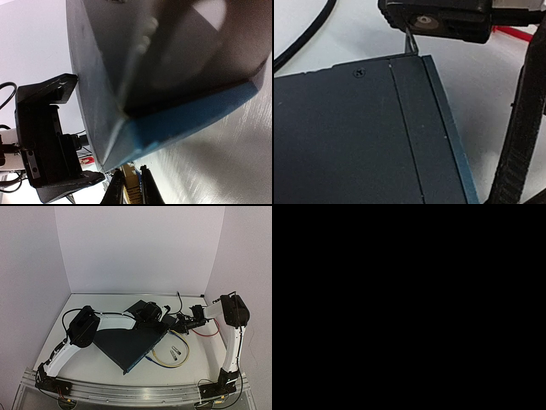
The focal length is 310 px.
Of the two, the spot at x=362, y=199 and the spot at x=485, y=48, which is closest to the camera?
=> the spot at x=362, y=199
Depth reading at the spot at x=487, y=122?
=> 18.0 cm
Give me the depth of the spot at x=542, y=105.
=> 10.8 cm
From the camera, how far is the spot at x=283, y=199?
=> 10.6 cm
From the spot at x=485, y=48, how far is the spot at x=542, y=105?
=> 11.1 cm
